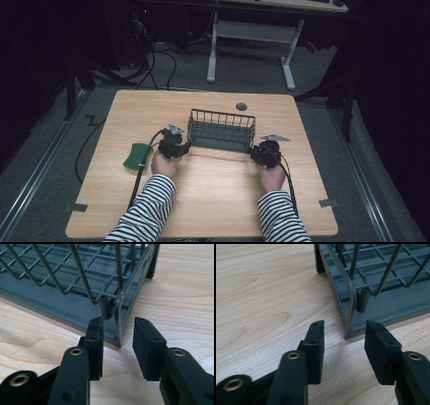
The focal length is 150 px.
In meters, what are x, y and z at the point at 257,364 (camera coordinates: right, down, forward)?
(-0.054, 0.033, 0.123)

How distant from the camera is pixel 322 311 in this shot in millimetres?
149

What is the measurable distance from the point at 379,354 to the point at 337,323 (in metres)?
0.071

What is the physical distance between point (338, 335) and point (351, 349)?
0.060ft

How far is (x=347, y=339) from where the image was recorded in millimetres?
133

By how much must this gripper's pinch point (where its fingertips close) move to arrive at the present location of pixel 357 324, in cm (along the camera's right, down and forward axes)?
(1.5, -0.8, 1.5)

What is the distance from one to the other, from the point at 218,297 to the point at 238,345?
0.063 m

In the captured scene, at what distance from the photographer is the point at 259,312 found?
0.149 m

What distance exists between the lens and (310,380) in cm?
8.0

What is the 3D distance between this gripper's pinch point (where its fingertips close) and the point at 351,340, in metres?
0.025

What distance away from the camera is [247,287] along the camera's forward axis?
0.165 metres

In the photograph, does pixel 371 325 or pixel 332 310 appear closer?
pixel 371 325

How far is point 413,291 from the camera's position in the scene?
14.5cm

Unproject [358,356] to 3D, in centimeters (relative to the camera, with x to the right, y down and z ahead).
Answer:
(3.2, 2.8, 12.6)

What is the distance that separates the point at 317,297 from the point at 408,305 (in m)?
0.092

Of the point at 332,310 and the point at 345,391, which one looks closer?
the point at 345,391

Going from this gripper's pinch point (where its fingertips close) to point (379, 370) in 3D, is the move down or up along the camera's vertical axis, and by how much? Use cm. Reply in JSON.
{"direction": "down", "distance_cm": 1.7}

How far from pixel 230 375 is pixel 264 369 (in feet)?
0.086

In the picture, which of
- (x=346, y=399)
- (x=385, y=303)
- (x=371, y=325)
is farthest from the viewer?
(x=385, y=303)

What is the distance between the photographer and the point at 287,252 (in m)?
0.196

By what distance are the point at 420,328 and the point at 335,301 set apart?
90 millimetres

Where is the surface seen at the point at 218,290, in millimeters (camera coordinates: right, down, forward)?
(-112, -37, 162)

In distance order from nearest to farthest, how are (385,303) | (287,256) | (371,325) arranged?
(371,325), (385,303), (287,256)

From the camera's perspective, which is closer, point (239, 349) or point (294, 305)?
point (239, 349)

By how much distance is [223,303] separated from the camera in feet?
0.504

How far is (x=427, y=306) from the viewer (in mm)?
138

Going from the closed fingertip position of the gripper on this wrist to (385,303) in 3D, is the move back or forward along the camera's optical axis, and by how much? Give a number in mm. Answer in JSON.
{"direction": "forward", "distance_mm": 26}
